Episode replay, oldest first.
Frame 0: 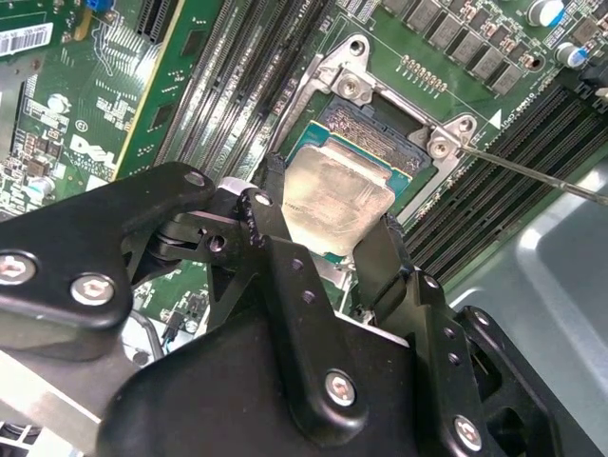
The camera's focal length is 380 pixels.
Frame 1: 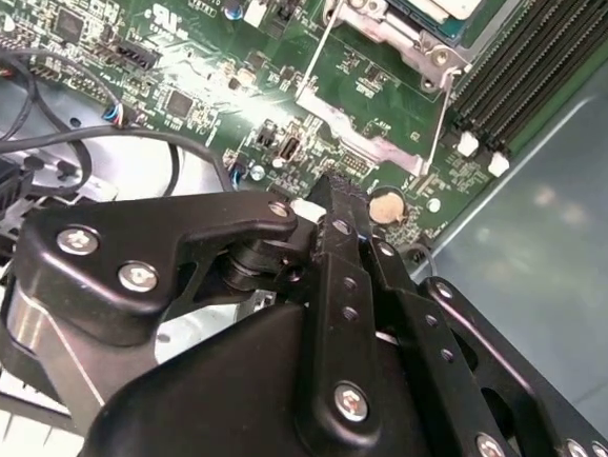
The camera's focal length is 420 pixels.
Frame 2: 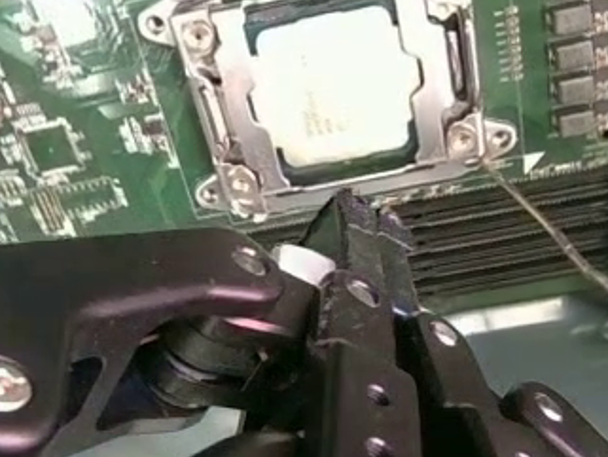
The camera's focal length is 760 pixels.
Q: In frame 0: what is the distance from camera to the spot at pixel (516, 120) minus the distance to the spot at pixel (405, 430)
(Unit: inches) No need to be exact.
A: about 3 inches
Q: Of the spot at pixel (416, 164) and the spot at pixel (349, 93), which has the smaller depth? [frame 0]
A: the spot at pixel (349, 93)
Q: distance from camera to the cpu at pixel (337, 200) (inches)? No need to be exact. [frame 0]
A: about 6 inches
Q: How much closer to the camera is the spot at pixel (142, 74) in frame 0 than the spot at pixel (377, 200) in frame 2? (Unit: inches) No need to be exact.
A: 4 inches
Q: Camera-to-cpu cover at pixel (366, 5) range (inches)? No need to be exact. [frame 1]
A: about 7 inches
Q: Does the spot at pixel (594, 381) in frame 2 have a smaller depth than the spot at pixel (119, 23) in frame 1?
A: no
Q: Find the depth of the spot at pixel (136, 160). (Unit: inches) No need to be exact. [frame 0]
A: about 6 inches
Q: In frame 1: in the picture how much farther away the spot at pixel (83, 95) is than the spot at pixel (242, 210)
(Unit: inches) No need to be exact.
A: about 4 inches
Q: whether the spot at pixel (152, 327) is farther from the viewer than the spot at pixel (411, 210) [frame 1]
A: no
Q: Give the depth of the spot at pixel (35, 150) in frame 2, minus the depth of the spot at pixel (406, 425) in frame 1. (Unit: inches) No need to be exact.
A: 7 inches
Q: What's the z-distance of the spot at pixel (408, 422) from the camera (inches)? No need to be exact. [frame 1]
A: about 3 inches
